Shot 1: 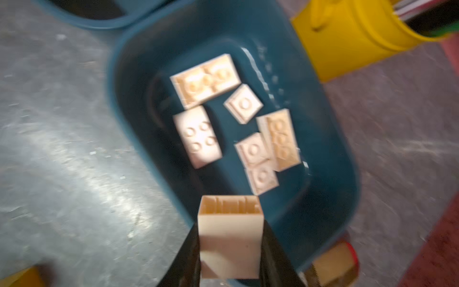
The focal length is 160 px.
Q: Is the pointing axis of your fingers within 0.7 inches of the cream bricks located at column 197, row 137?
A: no
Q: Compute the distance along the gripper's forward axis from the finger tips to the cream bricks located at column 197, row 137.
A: 3.7 inches
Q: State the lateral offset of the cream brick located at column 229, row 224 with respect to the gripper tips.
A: 0.1 inches right
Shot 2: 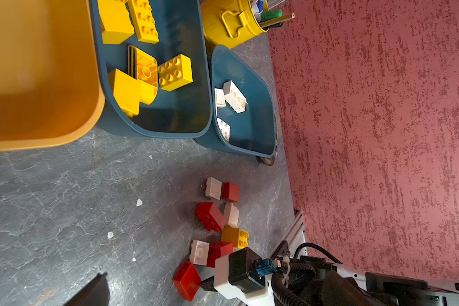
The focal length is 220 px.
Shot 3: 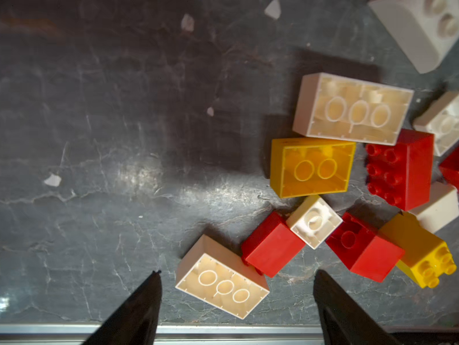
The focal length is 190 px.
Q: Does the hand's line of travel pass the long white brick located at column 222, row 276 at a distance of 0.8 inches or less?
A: no
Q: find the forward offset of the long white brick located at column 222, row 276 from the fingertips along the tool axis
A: 1.2 inches
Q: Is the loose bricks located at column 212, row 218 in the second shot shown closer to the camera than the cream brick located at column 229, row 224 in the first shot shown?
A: no
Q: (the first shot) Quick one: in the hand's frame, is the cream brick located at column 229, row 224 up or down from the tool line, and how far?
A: 0.8 inches up
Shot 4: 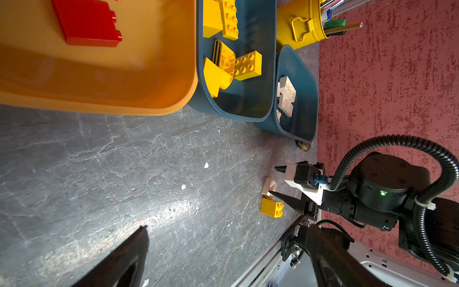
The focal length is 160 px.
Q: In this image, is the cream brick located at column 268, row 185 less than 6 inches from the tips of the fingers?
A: no
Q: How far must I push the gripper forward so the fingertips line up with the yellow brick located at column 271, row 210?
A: 8.0 inches
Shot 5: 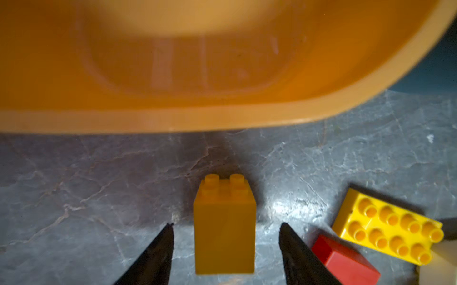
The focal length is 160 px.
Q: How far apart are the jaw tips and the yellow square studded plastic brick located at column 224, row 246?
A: 0.5 inches
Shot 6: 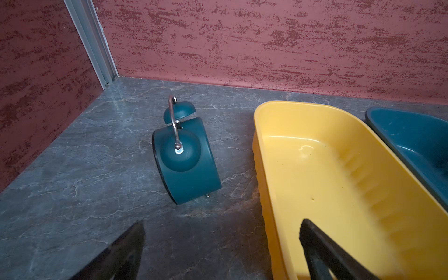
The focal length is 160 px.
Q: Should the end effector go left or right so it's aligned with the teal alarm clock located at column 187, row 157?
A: left
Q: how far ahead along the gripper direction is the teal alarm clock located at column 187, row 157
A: 2.2 inches
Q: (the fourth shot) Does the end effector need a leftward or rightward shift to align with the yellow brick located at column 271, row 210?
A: right
